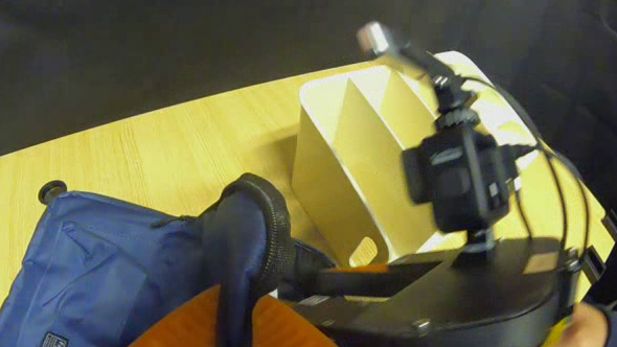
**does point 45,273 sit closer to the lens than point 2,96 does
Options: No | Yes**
Yes

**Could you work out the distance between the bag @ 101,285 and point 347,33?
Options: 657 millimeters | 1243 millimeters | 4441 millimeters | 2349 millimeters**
657 millimeters

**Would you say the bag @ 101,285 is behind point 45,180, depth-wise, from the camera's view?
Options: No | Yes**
No

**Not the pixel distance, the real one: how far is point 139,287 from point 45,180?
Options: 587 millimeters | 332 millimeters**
332 millimeters

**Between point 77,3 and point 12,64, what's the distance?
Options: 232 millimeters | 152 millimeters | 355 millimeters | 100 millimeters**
152 millimeters

